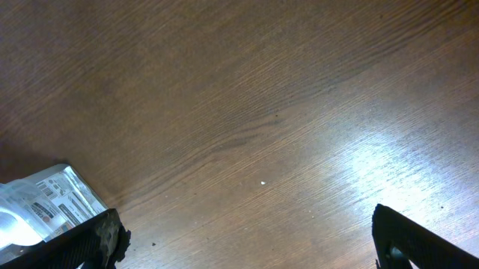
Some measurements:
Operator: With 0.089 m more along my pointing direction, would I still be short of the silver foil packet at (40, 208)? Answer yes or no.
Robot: yes
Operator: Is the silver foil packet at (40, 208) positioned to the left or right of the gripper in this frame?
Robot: Looks like left.
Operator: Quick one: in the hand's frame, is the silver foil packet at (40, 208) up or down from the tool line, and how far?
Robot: Move the gripper 0.108 m down.
